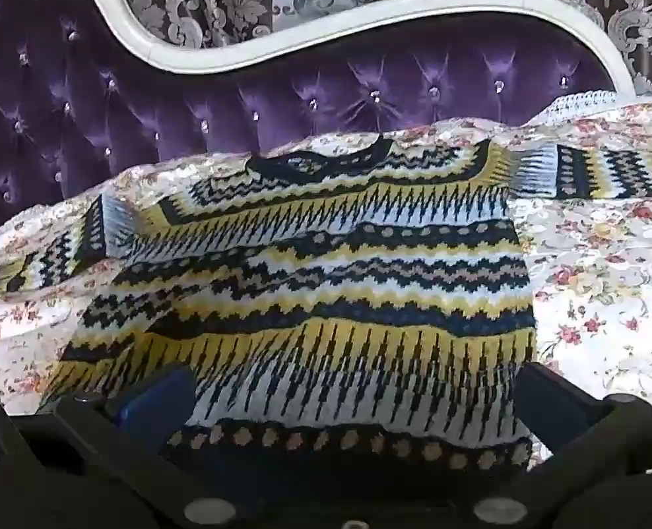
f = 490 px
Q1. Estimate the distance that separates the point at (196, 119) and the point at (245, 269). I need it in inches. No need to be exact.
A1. 18 inches

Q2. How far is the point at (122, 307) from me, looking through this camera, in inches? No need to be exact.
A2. 15 inches

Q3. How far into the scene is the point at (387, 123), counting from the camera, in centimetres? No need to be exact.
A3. 67 centimetres

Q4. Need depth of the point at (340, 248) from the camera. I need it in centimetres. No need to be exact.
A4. 39 centimetres

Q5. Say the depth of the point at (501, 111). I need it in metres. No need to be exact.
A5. 0.63 metres

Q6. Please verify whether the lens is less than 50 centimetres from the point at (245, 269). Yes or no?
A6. yes

